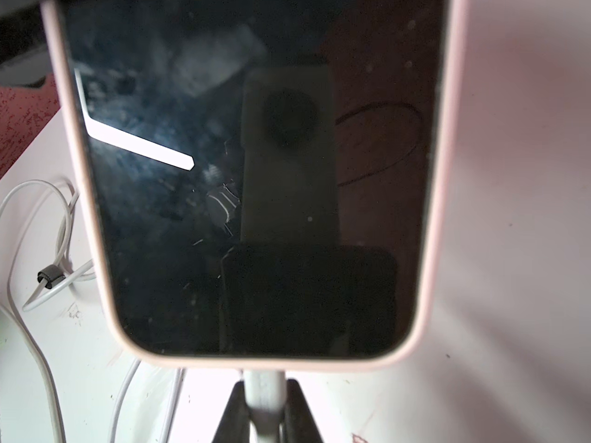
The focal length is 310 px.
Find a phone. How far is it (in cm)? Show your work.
Location: (204, 165)
Edges: (72, 159), (449, 159)
Size in pixels = 449 - 72 = 377 px
Real size: about 7.5 cm
Distance from the camera = focal length * real size / size in pixels = 310 * 7.5 / 377 = 6.2 cm
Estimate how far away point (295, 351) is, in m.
0.07
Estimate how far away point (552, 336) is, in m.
0.13
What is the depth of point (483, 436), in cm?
12.6
